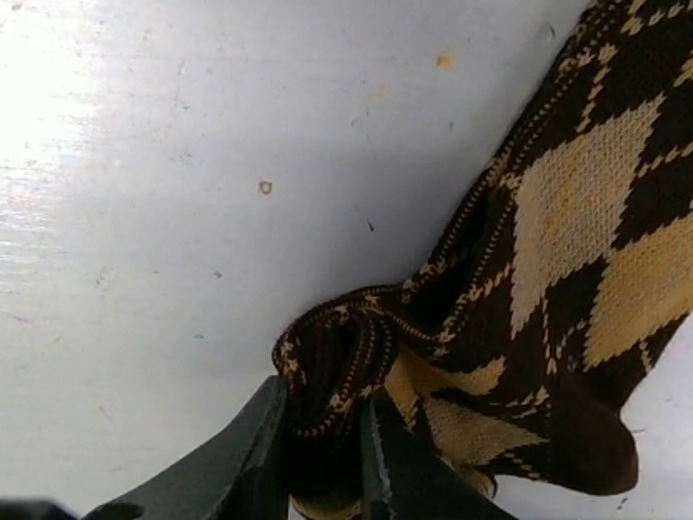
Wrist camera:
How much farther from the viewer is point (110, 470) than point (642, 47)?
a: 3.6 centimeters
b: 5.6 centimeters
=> a: 3.6 centimeters
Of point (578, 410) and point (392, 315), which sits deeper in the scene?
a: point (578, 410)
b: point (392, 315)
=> a: point (578, 410)
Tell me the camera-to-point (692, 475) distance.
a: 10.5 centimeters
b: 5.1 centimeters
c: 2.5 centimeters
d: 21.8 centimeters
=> d: 21.8 centimeters
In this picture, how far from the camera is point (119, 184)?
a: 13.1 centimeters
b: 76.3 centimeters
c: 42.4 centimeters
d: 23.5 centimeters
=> a: 13.1 centimeters
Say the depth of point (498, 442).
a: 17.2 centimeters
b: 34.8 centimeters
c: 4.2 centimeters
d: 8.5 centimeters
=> a: 17.2 centimeters
